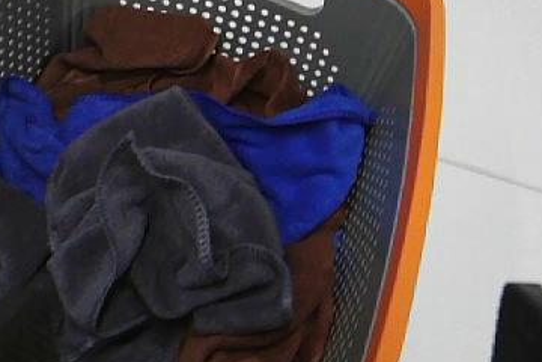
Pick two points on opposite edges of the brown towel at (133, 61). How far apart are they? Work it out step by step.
True span ≈ 17.1 cm
Edges: (48, 62), (288, 60)
Span in pixels = sqrt((288 - 48)^2 + (62 - 60)^2) = 240 px
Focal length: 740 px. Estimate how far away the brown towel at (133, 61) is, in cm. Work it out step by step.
Depth = focal length * true span / span in pixels = 740 * 17.1 / 240 = 52.7 cm
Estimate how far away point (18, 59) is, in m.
0.502
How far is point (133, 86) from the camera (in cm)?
53.3
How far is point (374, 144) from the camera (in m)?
0.486
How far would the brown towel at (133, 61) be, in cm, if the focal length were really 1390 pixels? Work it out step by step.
Depth = focal length * true span / span in pixels = 1390 * 17.1 / 240 = 99.0 cm
